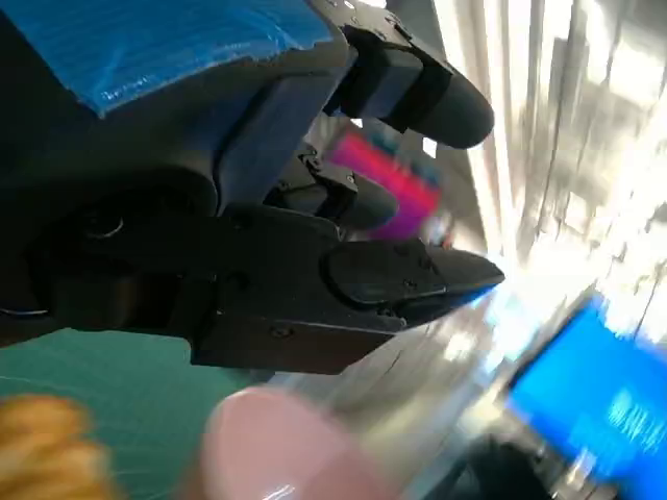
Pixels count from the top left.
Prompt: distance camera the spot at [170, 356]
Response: About 41.6 cm from the camera.

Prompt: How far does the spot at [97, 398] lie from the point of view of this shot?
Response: 30.3 cm.

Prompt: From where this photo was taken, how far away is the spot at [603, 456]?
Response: I'd estimate 101.6 cm.

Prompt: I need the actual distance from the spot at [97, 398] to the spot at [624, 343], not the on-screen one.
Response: About 111.8 cm.

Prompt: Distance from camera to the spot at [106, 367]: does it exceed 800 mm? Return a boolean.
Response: false

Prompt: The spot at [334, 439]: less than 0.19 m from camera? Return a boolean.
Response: false

